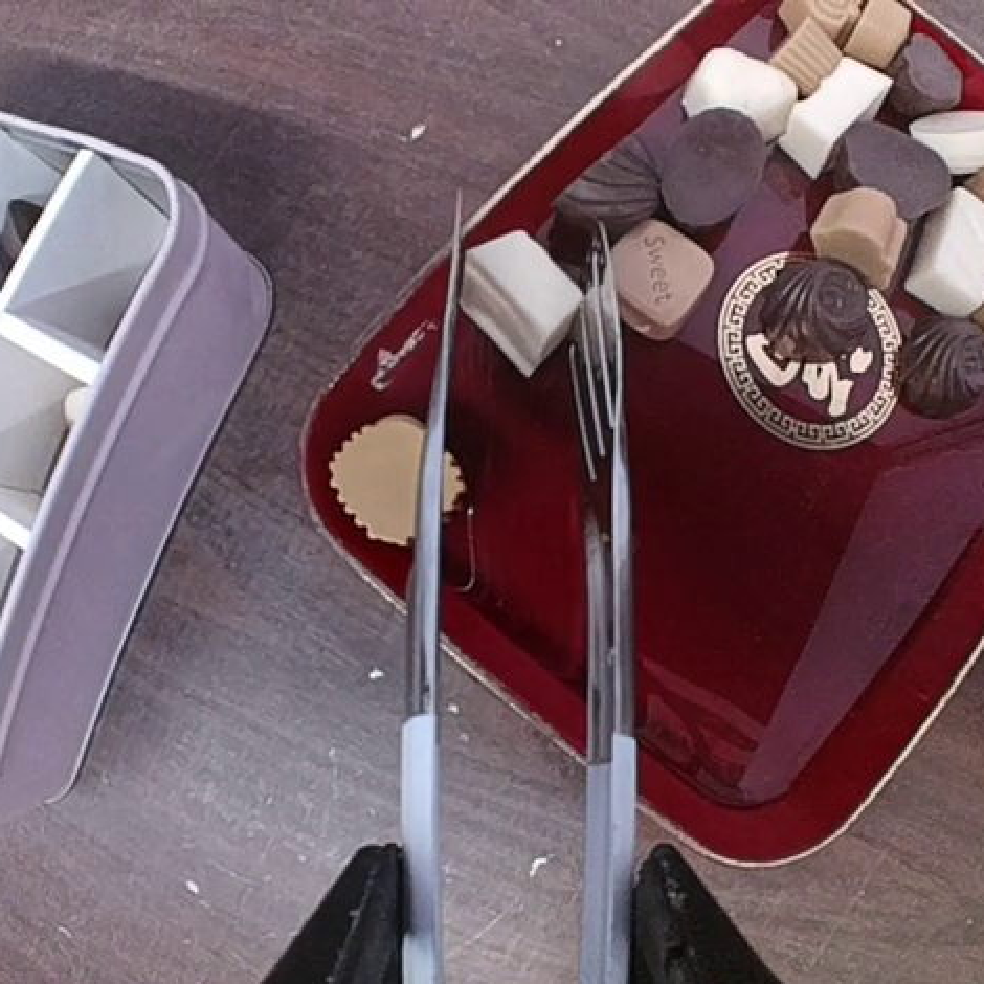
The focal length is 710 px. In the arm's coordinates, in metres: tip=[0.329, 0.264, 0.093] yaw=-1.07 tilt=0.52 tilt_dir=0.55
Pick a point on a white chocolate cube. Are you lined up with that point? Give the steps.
White chocolate cube: pixel (520, 300)
Going straight down, the gripper lands at: (528, 744)
Error right in the image ≈ 0.001 m
Error up in the image ≈ 0.104 m
Image right, in the arm's axes = (cos(yaw), sin(yaw)) = (cos(-1.07), sin(-1.07)) = (0.480, -0.877)
Image up, in the arm's axes = (-sin(yaw), cos(yaw)) = (0.877, 0.480)
Move = error right * image right + error up * image up = 0.001 * (0.480, -0.877) + 0.104 * (0.877, 0.480) = (0.092, 0.049) m
New position = tip + move = (0.329, 0.264) + (0.092, 0.049) = (0.421, 0.313) m
Distance to move = sqrt(0.092^2 + 0.049^2) = 0.104 m
Lined up (within 0.02 m)? 0.104 >= 0.02, so no
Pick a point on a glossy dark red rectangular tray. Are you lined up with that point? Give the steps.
Glossy dark red rectangular tray: pixel (811, 631)
Going straight down, the gripper lands at: (528, 744)
Error right in the image ≈ 0.075 m
Error up in the image ≈ 0.026 m
Image right, in the arm's axes = (cos(yaw), sin(yaw)) = (cos(-1.07), sin(-1.07)) = (0.480, -0.877)
Image up, in the arm's axes = (-sin(yaw), cos(yaw)) = (0.877, 0.480)
Move = error right * image right + error up * image up = 0.075 * (0.480, -0.877) + 0.026 * (0.877, 0.480) = (0.059, -0.053) m
New position = tip + move = (0.329, 0.264) + (0.059, -0.053) = (0.388, 0.211) m
Distance to move = sqrt(0.059^2 + (-0.053)^2) = 0.079 m
Lined up (within 0.02 m)? 0.079 >= 0.02, so no
